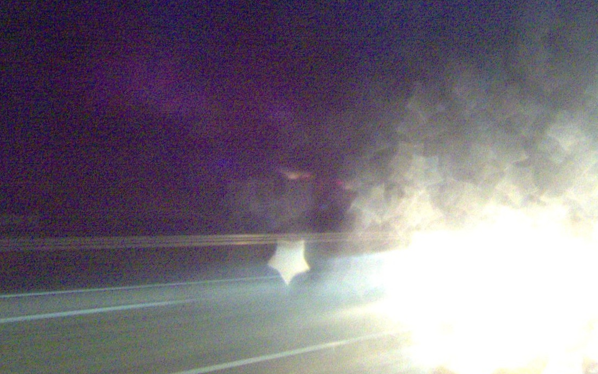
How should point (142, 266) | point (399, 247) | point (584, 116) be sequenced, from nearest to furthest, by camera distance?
point (142, 266) < point (399, 247) < point (584, 116)

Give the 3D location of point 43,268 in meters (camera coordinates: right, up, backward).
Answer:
(-6.03, -1.90, -13.59)

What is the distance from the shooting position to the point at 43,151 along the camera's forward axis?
20920 mm

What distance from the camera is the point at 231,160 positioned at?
129 ft

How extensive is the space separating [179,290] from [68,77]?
42.6 ft

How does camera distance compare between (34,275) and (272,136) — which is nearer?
(34,275)

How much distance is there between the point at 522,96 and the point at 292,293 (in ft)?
137

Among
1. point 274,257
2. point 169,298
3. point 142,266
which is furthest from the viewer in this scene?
point 274,257

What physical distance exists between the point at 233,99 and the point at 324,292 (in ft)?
116

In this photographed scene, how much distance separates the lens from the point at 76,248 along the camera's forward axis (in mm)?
14040

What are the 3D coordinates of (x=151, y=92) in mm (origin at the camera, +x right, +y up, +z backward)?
(-13256, 8257, -51401)

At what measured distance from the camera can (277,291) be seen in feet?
31.4

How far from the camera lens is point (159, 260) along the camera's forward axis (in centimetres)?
1481

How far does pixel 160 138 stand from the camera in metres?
56.0

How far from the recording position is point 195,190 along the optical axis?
132 feet

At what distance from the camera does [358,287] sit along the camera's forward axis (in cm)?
1002

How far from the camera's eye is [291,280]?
1111cm

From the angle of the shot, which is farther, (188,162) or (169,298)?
(188,162)

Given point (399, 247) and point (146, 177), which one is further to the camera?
point (146, 177)

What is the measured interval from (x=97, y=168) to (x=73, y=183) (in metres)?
2.16

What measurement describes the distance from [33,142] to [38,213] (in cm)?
652

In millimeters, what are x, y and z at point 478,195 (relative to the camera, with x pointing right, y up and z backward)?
(10976, -512, -31873)

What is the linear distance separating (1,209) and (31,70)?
8648 millimetres
